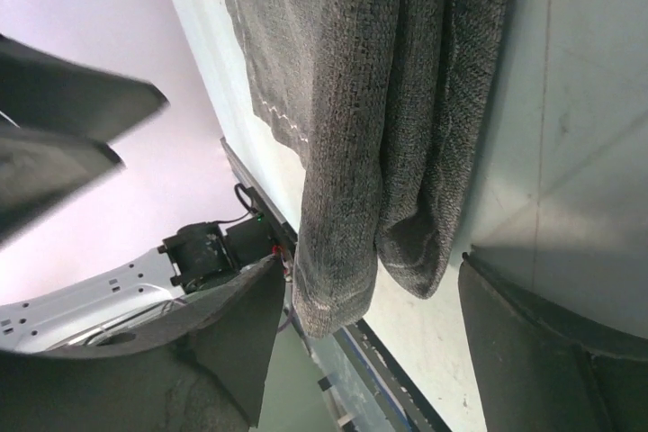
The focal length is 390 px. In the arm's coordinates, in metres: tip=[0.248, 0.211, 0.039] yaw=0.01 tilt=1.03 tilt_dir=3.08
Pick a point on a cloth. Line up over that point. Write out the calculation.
Cloth: pixel (371, 69)
Spot straight below the gripper: (383, 254)
Error right in the picture ≈ 0.000 m
Error up in the picture ≈ 0.077 m
Picture right, in the arm's axes = (cos(yaw), sin(yaw)) = (cos(0.01), sin(0.01)) = (1.000, 0.010)
Picture up, in the arm's axes = (-sin(yaw), cos(yaw)) = (-0.010, 1.000)
Move = error right · picture right + error up · picture up = 0.000 · (1.000, 0.010) + 0.077 · (-0.010, 1.000) = (-0.001, 0.077) m
Goal = tip + move = (0.248, 0.211) + (-0.001, 0.077) = (0.247, 0.288) m
Length of the move = √((-0.001)² + 0.077²) = 0.077 m
Lined up before the move (within 0.02 m)? 0.077 ≥ 0.02, so no
